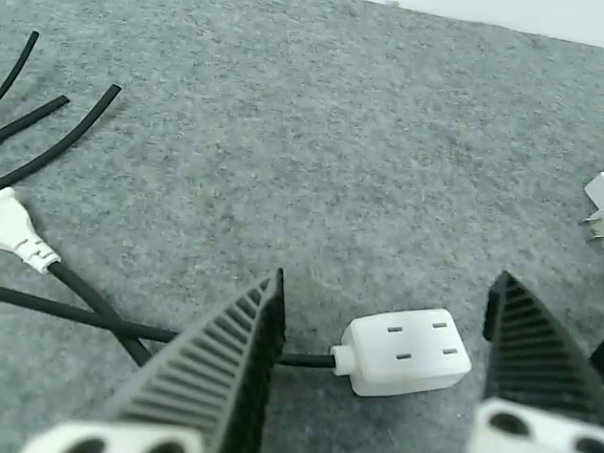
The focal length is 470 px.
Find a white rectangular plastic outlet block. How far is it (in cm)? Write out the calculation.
Pixel: (404, 350)
Edges: (336, 361), (463, 344)
Size in the image = √((463 − 336)² + (361 − 344)²) = 128 px
Physical size ≈ 5.4 cm
Distance = focal length × physical size ÷ size in the image = 470 × 5.4 ÷ 128 = 19.8 cm
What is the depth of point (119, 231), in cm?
21.3
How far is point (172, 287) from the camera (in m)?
0.20
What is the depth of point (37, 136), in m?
0.24
